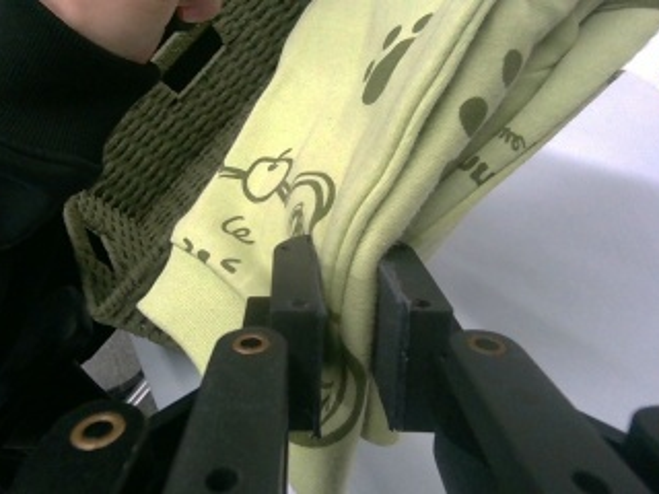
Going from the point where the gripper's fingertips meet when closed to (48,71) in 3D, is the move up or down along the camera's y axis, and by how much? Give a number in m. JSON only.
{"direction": "up", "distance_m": 0.090}

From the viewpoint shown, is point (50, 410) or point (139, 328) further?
point (50, 410)

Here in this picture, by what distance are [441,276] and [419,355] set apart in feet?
0.76

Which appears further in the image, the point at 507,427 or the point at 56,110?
the point at 56,110

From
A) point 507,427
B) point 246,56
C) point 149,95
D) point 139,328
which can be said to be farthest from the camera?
point 246,56

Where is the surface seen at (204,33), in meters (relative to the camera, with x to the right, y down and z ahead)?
(-0.135, -0.230, 0.472)

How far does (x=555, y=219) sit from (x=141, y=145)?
0.42m

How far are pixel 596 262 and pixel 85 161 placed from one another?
0.28m

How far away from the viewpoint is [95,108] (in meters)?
0.23

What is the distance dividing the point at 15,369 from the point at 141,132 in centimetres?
26.8

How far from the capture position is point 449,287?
11.49 inches

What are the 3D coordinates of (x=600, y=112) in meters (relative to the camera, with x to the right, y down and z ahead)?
(0.172, -0.086, 0.297)

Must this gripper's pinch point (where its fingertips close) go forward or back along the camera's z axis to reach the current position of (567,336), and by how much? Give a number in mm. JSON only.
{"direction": "forward", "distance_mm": 133}

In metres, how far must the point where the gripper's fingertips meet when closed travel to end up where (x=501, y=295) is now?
0.19

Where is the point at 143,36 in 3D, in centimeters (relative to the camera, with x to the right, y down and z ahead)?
(-9.1, -10.3, 21.1)

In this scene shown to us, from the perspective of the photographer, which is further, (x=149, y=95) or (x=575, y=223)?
(x=149, y=95)

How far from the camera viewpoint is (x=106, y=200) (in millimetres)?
495

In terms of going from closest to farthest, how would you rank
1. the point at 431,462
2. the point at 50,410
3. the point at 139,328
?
the point at 431,462 < the point at 139,328 < the point at 50,410

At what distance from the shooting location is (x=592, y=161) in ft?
0.93

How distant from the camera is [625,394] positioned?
0.22 m

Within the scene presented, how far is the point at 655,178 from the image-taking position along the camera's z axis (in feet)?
0.86

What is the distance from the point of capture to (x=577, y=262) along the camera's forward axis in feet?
0.85

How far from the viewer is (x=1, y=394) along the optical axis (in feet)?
1.14

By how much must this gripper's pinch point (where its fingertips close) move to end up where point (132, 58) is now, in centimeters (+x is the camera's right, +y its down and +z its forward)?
(-10.0, -10.1, 10.5)

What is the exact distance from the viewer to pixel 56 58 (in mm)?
200

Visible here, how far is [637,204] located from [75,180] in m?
0.31
